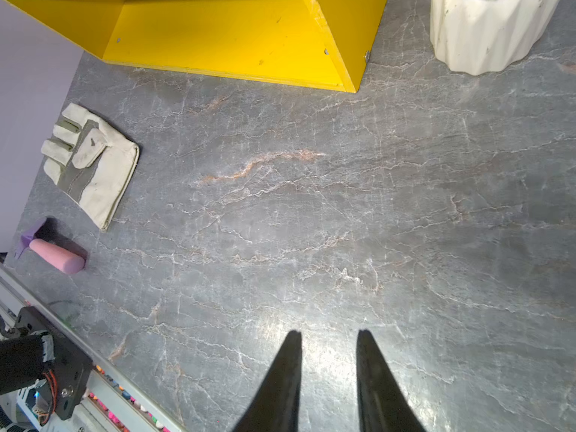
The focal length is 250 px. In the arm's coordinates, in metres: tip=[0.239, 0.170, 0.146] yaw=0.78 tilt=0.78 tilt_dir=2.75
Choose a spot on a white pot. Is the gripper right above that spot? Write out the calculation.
White pot: at (488, 20)
Going straight down, the gripper lands at: (384, 303)
Gap right in the picture ≈ 0.089 m
Gap up in the picture ≈ 0.184 m
Picture right, in the arm's axes = (cos(yaw), sin(yaw)) = (cos(0.78), sin(0.78)) = (0.711, 0.703)
Picture up, in the arm's axes = (-sin(yaw), cos(yaw)) = (-0.703, 0.711)
Move = gap right × picture right + gap up × picture up = 0.089 × (0.711, 0.703) + 0.184 × (-0.703, 0.711) = (-0.066, 0.193) m
Goal = tip + move = (0.239, 0.170) + (-0.066, 0.193) = (0.173, 0.363) m
Length of the move = √((-0.066)² + 0.193²) = 0.204 m
Lined up (within 0.02 m)? 0.204 ≥ 0.02, so no
